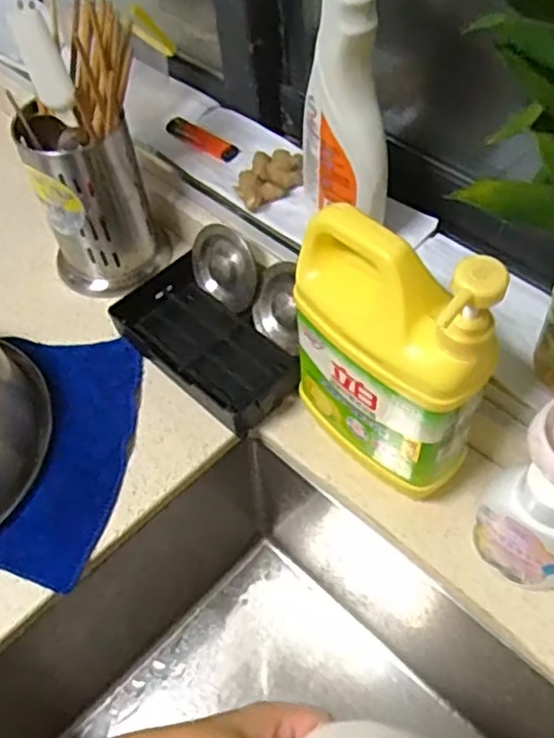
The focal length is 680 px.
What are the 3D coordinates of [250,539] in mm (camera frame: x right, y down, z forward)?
(-29, 191, 758)

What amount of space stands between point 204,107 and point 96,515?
1.524 ft

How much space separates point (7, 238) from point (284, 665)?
0.557 meters

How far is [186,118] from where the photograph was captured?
746 millimetres

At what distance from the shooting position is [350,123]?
0.536 meters

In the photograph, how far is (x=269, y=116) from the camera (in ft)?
2.436

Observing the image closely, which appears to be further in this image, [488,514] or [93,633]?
[93,633]

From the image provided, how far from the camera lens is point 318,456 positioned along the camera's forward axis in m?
0.591

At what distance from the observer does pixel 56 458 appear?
0.593m

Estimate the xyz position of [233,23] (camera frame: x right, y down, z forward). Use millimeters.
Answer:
(-41, -331, 666)

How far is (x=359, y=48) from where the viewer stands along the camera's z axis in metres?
0.498

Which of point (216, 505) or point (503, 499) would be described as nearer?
point (503, 499)

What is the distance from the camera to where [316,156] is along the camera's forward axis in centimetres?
59.0

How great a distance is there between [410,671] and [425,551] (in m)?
0.218

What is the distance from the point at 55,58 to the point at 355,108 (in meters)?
0.278

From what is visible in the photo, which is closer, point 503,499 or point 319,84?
point 503,499

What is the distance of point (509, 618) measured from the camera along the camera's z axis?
0.497 metres

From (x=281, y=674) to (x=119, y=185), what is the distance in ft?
1.674

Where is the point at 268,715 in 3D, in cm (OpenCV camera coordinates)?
(-0.5, 20.7, 40.3)

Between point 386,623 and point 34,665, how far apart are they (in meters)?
0.333

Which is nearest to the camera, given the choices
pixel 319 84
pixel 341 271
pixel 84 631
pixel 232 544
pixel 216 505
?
pixel 341 271

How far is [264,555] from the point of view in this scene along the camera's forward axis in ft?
2.495

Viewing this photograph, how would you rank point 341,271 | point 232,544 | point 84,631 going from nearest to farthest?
point 341,271 → point 84,631 → point 232,544
